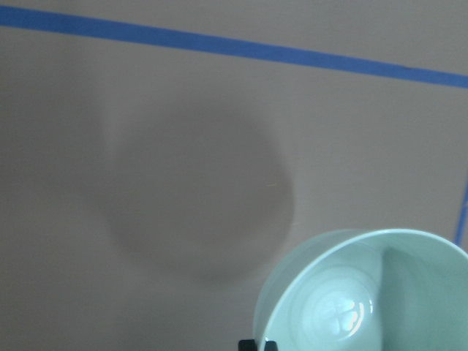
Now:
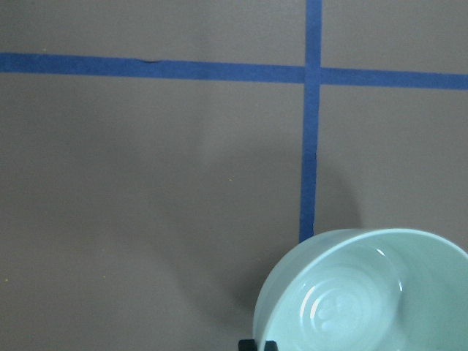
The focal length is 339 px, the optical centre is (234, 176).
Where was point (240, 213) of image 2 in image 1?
[450, 179]
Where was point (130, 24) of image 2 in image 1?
[417, 42]
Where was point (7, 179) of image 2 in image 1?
[329, 148]
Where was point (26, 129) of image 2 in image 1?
[347, 112]
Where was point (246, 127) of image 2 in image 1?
[464, 119]
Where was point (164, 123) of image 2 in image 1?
[422, 113]
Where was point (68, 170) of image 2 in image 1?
[365, 144]
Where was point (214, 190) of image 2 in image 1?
[440, 162]
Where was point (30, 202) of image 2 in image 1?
[339, 165]
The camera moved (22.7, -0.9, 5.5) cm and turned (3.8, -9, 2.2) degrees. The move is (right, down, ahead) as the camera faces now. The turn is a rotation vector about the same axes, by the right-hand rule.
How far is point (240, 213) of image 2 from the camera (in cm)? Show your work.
Match in image 1: (450, 179)
Lens distortion: small
Without the rotation = (450, 179) rotated by (-3.8, 9, -2.2) degrees = (535, 193)
Parallax in x = 535 - 240 = 295 px
Pixels from centre = 535 - 234 = 301 px
Depth = (focal length · move right - pixels from centre · move ahead) / parallax = (339 · 22.7 - 301 · 5.5) / 295 = (7695.3 - 1655.5) / 295 = 6039.8 / 295 = 20.5 cm
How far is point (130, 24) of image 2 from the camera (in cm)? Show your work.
Match in image 1: (417, 42)
Lens distortion: small
Without the rotation = (417, 42) rotated by (-3.8, 9, -2.2) degrees = (481, 47)
Parallax in x = 481 - 130 = 351 px
Pixels from centre = 481 - 234 = 247 px
Depth = (focal length · move right - pixels from centre · move ahead) / parallax = (339 · 22.7 - 247 · 5.5) / 351 = (7695.3 - 1358.5) / 351 = 6336.8 / 351 = 18.1 cm
